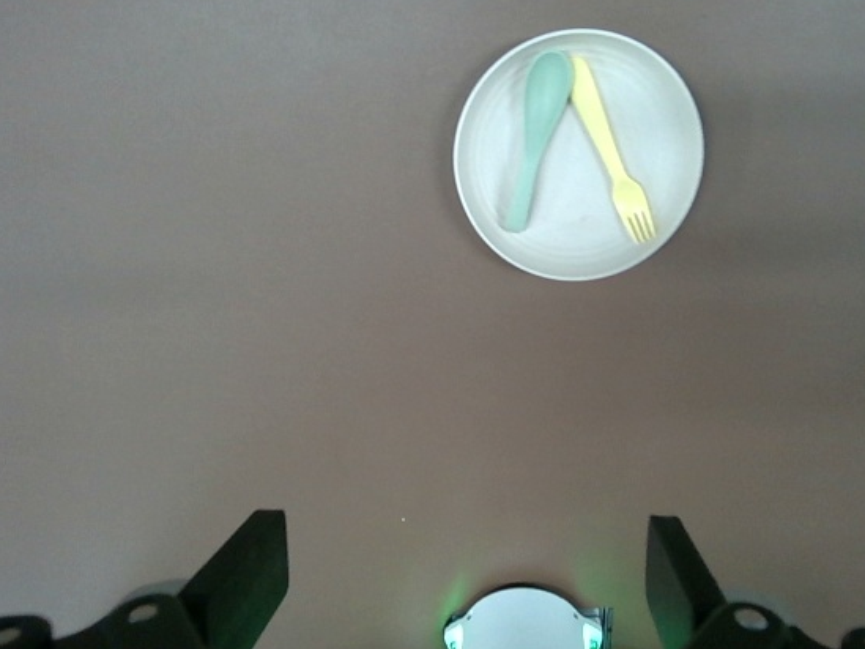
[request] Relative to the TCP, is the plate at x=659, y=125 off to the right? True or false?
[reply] true
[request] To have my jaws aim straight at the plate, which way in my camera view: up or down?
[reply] up
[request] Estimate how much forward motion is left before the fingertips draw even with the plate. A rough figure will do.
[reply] around 351 mm
